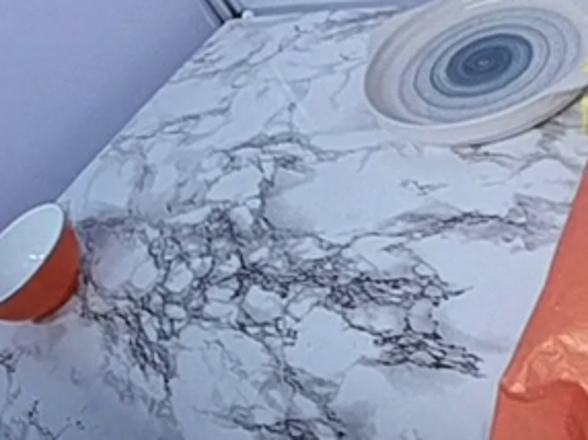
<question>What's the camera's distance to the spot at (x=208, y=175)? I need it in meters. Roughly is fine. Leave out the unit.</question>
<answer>0.61</answer>
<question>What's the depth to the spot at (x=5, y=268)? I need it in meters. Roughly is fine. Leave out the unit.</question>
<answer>0.60</answer>
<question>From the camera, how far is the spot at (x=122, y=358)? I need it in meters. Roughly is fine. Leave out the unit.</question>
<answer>0.49</answer>
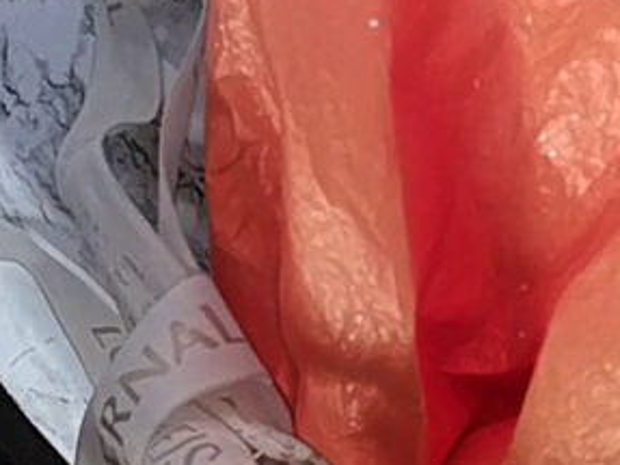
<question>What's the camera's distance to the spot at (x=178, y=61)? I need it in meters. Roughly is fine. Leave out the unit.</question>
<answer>0.20</answer>
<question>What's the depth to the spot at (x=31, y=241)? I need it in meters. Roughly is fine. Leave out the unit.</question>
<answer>0.22</answer>
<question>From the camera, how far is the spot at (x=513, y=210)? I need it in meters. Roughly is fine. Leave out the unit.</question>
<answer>0.12</answer>
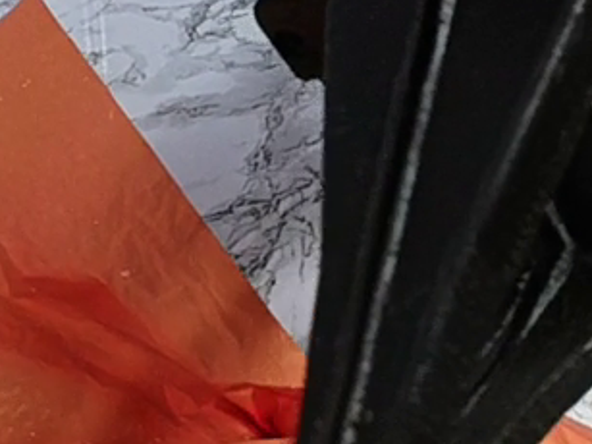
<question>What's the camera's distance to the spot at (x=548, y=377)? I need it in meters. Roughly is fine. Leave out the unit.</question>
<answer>0.08</answer>
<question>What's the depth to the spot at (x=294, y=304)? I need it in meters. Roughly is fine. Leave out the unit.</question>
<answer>0.30</answer>
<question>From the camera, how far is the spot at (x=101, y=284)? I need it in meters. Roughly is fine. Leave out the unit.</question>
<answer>0.22</answer>
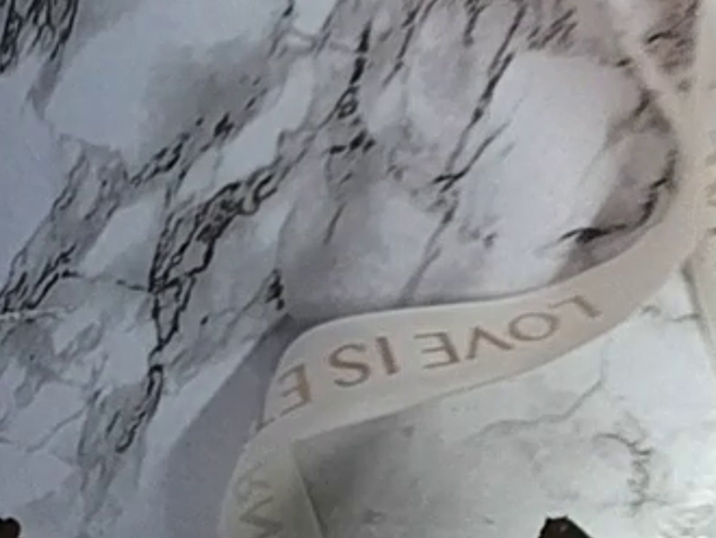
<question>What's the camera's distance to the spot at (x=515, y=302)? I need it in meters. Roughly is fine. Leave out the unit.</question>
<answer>0.14</answer>
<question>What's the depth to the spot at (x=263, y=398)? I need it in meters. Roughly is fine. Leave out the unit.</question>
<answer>0.15</answer>
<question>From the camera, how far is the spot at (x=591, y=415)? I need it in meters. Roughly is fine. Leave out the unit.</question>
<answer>0.14</answer>
